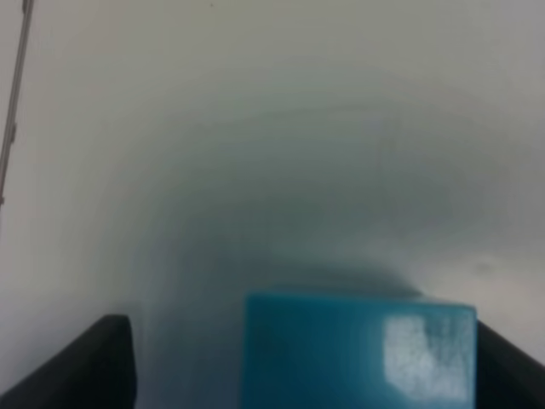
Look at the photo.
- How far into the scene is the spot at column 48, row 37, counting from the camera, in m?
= 0.146
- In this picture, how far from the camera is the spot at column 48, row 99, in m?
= 0.142
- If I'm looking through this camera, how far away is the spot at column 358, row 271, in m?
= 0.135
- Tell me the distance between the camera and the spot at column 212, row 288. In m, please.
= 0.137
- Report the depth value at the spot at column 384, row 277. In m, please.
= 0.134
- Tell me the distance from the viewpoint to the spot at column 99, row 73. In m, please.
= 0.144
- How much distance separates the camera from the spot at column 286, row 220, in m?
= 0.137
